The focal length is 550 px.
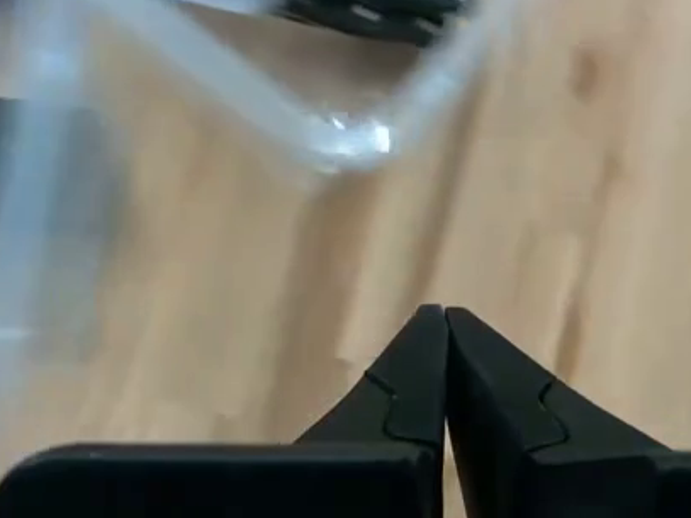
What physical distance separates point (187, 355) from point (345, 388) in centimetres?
9.1

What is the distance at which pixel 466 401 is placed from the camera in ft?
0.265

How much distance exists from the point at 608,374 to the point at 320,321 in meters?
0.186

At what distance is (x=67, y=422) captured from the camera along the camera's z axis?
1.008 ft

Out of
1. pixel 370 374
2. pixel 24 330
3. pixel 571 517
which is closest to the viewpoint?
pixel 571 517

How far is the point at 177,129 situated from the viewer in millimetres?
328

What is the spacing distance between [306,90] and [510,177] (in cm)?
13.9

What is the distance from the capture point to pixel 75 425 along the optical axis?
0.308 metres

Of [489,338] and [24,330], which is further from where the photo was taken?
[24,330]

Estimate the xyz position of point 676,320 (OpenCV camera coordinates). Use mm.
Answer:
(220, 41, 346)

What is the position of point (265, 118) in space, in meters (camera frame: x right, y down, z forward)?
(-0.047, -0.085, 0.334)

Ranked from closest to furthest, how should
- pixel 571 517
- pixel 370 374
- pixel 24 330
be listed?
pixel 571 517 → pixel 370 374 → pixel 24 330

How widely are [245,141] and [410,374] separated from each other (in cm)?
27.8

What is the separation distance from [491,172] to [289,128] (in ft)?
0.425

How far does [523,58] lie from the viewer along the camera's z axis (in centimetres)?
35.5

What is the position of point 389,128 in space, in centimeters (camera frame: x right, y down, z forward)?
(2.8, -8.2, 34.1)

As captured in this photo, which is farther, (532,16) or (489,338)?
(532,16)

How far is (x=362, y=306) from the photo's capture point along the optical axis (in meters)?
0.329

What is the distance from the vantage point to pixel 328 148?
336mm

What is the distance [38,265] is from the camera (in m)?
0.313

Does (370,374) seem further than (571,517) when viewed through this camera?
Yes

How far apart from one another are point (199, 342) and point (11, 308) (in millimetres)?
100

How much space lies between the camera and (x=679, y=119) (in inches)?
14.20
